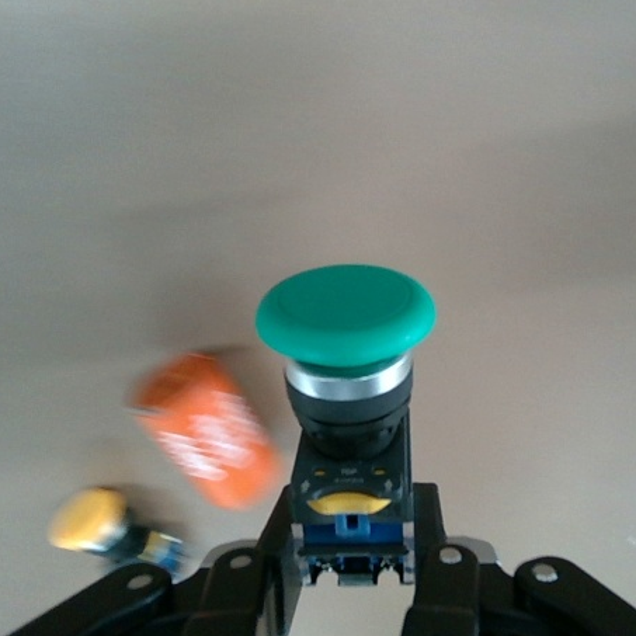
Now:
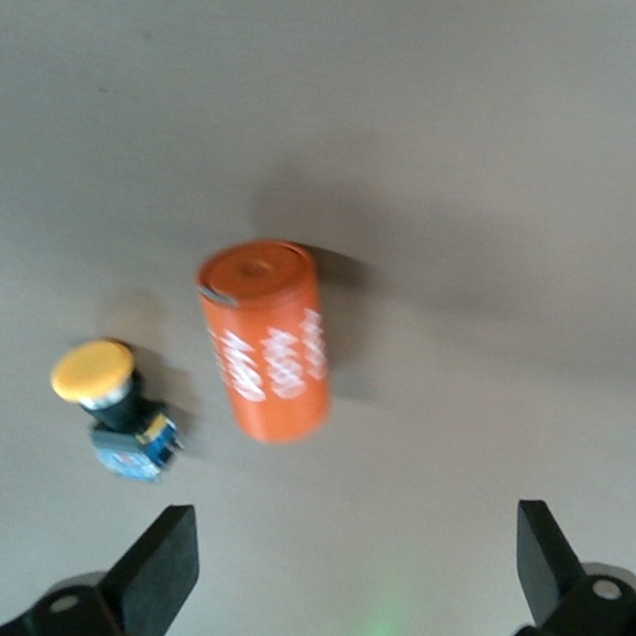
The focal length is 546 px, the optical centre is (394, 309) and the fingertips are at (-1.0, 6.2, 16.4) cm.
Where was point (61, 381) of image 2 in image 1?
[59, 536]
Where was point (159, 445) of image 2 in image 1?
[169, 560]
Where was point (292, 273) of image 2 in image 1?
[191, 369]
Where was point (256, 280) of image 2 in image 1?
[166, 386]
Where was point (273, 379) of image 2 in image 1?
[223, 456]
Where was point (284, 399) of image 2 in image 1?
[243, 469]
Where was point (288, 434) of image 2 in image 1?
[258, 493]
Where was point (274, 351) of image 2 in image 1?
[210, 434]
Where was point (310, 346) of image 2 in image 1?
[237, 419]
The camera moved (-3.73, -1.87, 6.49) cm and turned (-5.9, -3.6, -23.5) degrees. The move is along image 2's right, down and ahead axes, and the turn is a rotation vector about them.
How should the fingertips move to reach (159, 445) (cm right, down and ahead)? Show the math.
Same point in image 1: (169, 560)
Lens distortion: small
With the camera's turn undone = (169, 560) rotated by (5.9, 3.6, 23.5) degrees = (149, 395)
Parallax in y = 395 − 445 = -50 px
Pixels from centre = 395 − 309 = 86 px
Depth = (focal length × move down − pixels from centre × move ahead) ÷ parallax = (546 × (-1.87) − 86 × 6.49) ÷ (-50) = (-1021.02 − 558.14) ÷ (-50) = -1579.16 ÷ (-50) = 31.6 cm
Right of the camera ≈ -13.7 cm
Down from the camera ≈ 8.0 cm
From the fingertips = (right, down, depth) − fingertips = (-13.7, 8.0, 31.6) − (-1.0, 6.2, 16.4) = (-12.7, 1.8, 15.2) cm
Between the fingers? no
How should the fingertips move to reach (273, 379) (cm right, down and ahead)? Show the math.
Same point in image 1: (223, 456)
Lens distortion: small
With the camera's turn undone = (223, 456) rotated by (5.9, 3.6, 23.5) degrees = (230, 326)
Parallax in y = 326 − 379 = -53 px
Pixels from centre = 326 − 309 = 17 px
Depth = (focal length × move down − pixels from centre × move ahead) ÷ parallax = (546 × (-1.87) − 17 × 6.49) ÷ (-53) = (-1021.02 − 110.33) ÷ (-53) = -1131.35 ÷ (-53) = 21.3 cm
Right of the camera = (x − centre x) × depth ÷ focal length = (273 − 394) × 21.3 ÷ 546 = -4.7 cm
Down from the camera = (y − centre y) × depth ÷ focal length = (379 − 309) × 21.3 ÷ 546 = 2.7 cm
From the fingertips = (right, down, depth) − fingertips = (-4.7, 2.7, 21.3) − (-1.0, 6.2, 16.4) = (-3.7, -3.5, 4.9) cm
Between the fingers? no
